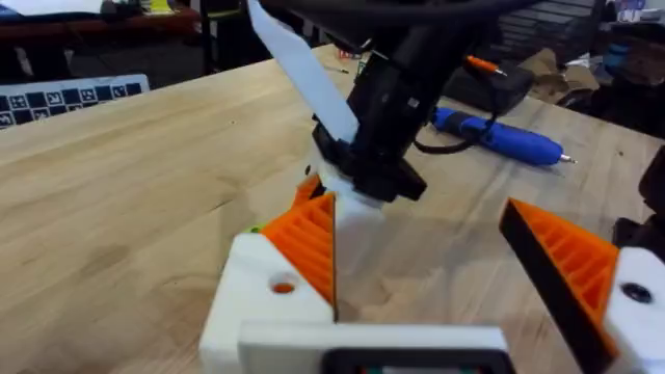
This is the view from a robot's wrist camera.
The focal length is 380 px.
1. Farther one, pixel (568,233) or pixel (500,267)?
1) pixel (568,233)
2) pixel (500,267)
2
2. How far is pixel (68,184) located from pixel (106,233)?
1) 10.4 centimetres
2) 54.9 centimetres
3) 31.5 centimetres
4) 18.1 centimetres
1
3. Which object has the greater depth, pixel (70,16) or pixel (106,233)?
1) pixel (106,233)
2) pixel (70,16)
2
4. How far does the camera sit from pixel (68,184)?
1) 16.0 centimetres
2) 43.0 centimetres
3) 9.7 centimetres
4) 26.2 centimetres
2
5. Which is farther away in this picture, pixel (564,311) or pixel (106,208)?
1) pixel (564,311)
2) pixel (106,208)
2
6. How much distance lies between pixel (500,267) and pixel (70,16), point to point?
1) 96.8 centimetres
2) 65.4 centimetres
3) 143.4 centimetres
3
